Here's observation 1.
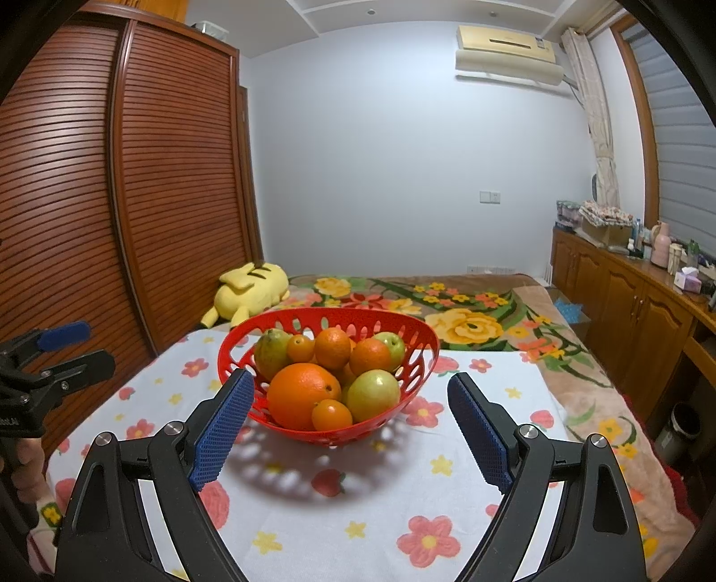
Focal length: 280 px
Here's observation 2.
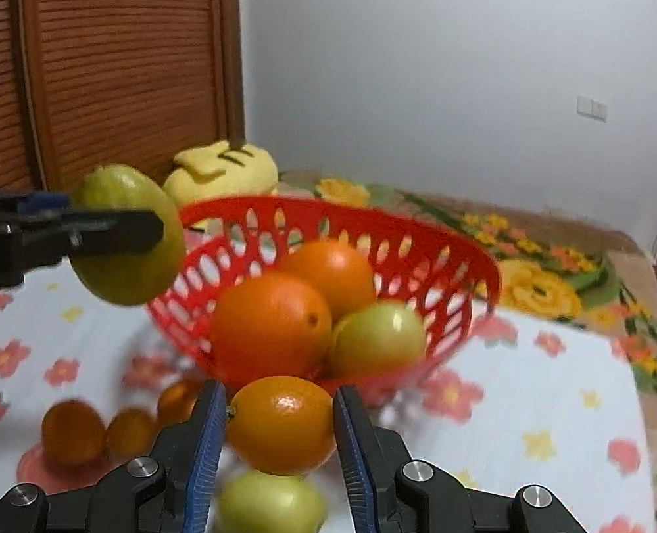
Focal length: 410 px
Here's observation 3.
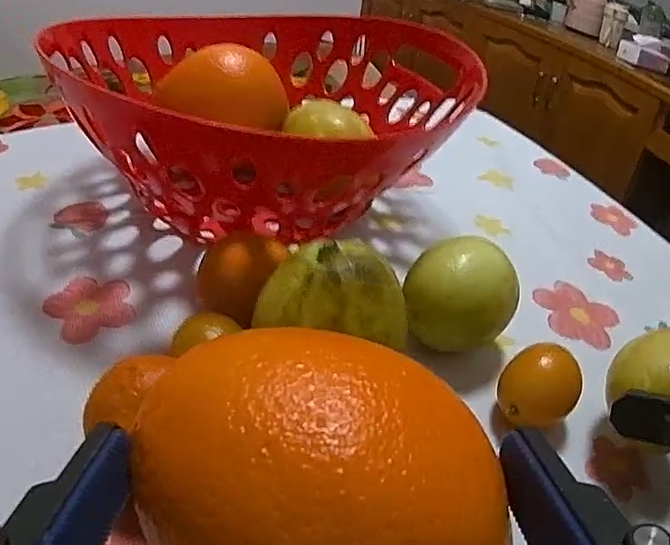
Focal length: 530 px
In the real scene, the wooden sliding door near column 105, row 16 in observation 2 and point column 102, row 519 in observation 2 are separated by 1068 millimetres, point to point.
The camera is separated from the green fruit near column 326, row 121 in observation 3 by 288 millimetres.
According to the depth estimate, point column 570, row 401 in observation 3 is 191 millimetres from the camera.
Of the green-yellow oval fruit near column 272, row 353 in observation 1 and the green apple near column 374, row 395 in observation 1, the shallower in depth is the green apple.
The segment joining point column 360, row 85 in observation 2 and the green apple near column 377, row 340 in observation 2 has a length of 2049 millimetres.
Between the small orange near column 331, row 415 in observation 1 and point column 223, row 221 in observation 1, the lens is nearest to the small orange near column 331, row 415 in observation 1.
